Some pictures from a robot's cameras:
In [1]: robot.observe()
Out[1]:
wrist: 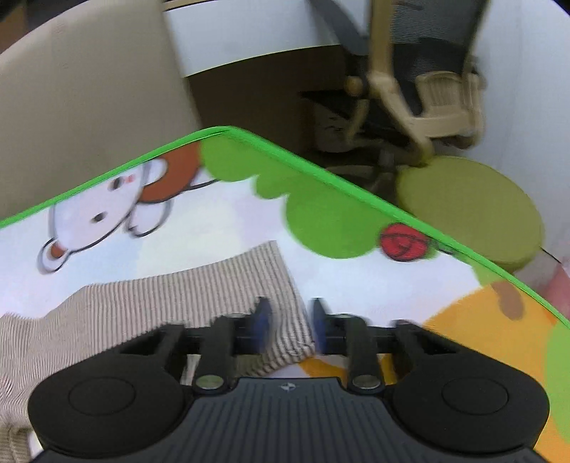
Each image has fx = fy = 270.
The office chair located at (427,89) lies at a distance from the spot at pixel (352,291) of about 489 millimeters.
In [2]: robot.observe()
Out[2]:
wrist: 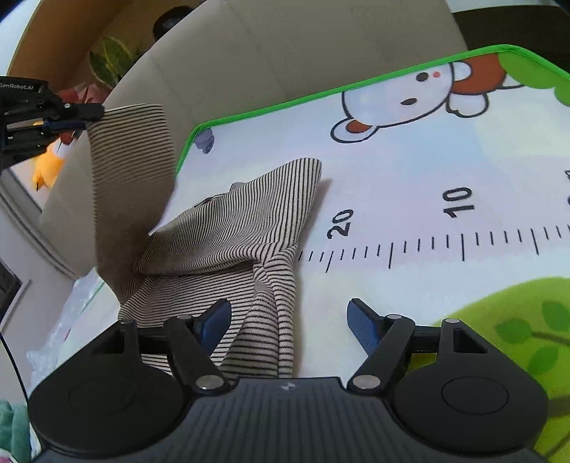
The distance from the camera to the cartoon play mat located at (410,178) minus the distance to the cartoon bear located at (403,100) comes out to -73 millimeters.
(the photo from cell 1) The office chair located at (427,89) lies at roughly 407 millimeters from the camera.
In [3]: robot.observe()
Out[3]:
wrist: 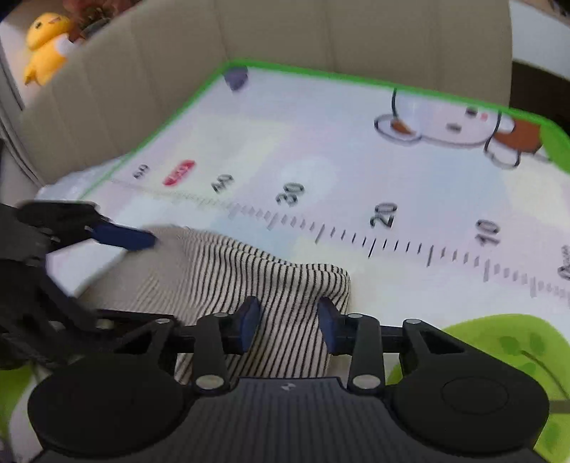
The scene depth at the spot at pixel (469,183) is 217 millimeters.
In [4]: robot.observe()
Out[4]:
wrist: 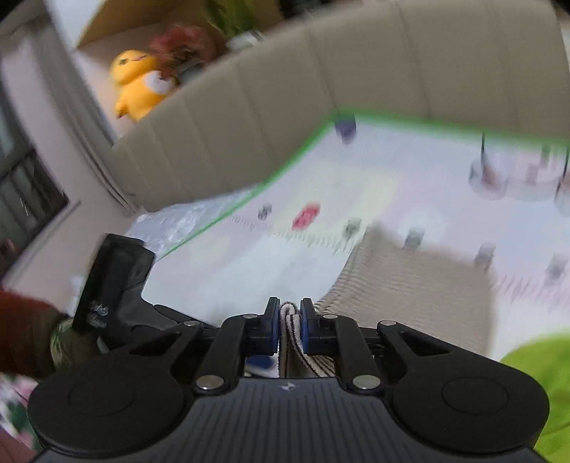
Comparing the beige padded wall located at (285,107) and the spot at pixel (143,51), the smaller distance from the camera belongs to the beige padded wall located at (285,107).
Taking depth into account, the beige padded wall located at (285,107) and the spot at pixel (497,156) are 413 millimeters apart.
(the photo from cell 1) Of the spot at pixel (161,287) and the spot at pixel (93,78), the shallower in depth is the spot at pixel (161,287).
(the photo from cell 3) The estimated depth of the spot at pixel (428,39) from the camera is 259 millimeters.
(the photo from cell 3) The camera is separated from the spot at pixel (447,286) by 161 millimeters.
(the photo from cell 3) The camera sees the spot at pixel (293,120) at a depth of 342 millimeters.
